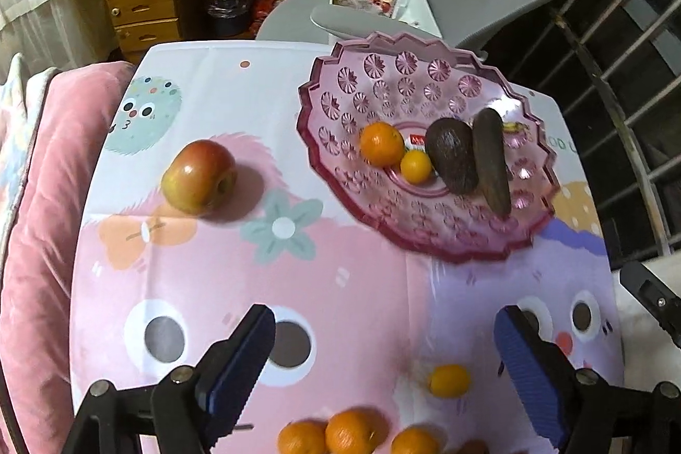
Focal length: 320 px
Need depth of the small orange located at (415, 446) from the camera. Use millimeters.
Roughly 218 mm

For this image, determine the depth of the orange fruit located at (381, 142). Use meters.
Roughly 0.303 m

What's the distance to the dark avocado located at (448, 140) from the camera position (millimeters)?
Roughly 309 mm

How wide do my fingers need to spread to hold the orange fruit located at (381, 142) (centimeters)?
Roughly 4.4 cm

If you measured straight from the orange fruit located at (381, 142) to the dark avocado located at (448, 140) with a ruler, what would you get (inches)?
Roughly 2.6 in

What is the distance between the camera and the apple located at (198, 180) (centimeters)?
Roughly 22.5 cm

